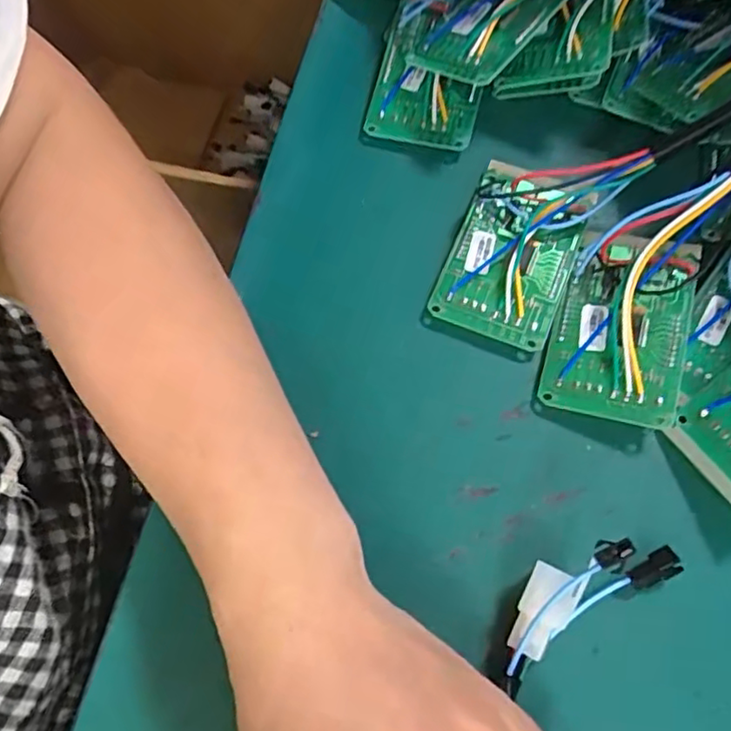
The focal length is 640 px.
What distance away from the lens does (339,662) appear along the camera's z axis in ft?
0.559

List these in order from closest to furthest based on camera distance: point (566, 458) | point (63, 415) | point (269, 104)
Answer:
point (566, 458), point (63, 415), point (269, 104)

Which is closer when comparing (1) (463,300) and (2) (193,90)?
(1) (463,300)

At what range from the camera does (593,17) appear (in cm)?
27.5

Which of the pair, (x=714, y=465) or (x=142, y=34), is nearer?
(x=714, y=465)

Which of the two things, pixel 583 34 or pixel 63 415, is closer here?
pixel 583 34

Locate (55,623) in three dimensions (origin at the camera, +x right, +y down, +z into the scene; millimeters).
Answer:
(-124, 103, 255)

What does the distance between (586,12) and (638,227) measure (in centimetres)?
9.9

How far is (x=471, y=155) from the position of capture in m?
0.293

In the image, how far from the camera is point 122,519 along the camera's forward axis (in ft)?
1.088

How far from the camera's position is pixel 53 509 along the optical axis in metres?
0.280

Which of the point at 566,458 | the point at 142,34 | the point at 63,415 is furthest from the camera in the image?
the point at 142,34

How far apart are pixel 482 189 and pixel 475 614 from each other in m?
0.174

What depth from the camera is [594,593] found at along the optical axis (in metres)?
0.225

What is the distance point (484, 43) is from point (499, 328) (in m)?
0.121

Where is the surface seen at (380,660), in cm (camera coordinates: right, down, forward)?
(0.4, 8.0, 17.4)

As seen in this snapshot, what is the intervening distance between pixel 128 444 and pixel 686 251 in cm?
22.3

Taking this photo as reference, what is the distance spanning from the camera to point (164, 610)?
0.691 ft

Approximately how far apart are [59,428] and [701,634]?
282 millimetres

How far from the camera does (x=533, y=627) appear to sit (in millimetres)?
210

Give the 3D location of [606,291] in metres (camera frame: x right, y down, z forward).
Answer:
(0.098, -0.030, 0.258)

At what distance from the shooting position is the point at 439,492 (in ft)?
0.800

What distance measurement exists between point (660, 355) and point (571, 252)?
5.5 cm
